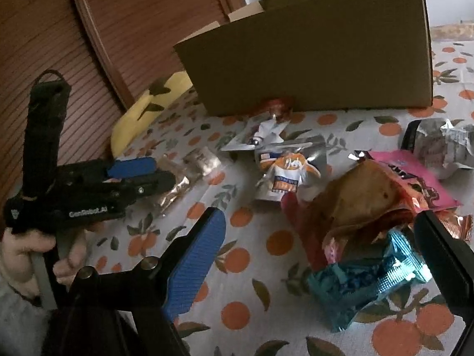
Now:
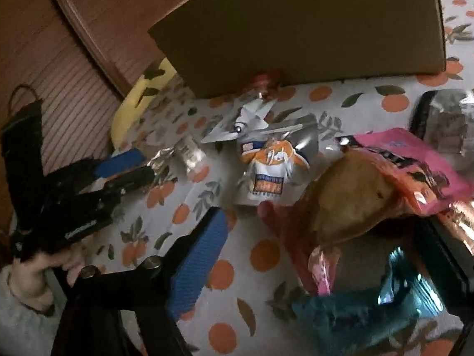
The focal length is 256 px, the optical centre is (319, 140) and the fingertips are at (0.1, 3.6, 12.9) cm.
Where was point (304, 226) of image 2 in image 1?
[320, 216]
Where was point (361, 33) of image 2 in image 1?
[366, 71]
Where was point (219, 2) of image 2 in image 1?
[240, 35]
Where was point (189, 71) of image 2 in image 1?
[206, 91]
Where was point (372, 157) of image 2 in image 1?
[383, 167]
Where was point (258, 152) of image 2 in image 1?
[276, 159]
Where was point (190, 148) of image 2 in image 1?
[206, 155]
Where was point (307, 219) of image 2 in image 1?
[325, 209]
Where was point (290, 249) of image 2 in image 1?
[303, 236]
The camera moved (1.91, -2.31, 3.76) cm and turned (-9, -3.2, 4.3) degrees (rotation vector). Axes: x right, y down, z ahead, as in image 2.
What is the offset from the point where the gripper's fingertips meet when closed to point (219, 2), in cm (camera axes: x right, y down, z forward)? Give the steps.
In image 1: (240, 35)
Lens distortion: too large to triangulate
Depth ≈ 18.6 cm
Right of the camera ≈ -8.6 cm
Down from the camera ≈ -11.9 cm
Offset = (right, down, depth) - fingertips = (-8.6, -11.9, 18.6) - (0.1, 3.6, 12.9) = (-8.7, -15.5, 5.7) cm
Would closing now pinch that exact spot? no
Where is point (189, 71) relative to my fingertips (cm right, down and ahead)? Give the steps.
In image 1: (206, 91)
Lens distortion: too large to triangulate
Depth ≈ 27.9 cm
Right of the camera ≈ -16.1 cm
Down from the camera ≈ -8.5 cm
Offset = (right, down, depth) - fingertips = (-16.1, -8.5, 27.9) - (0.1, 3.6, 12.9) = (-16.2, -12.1, 15.0) cm
Would closing now pinch that exact spot? no
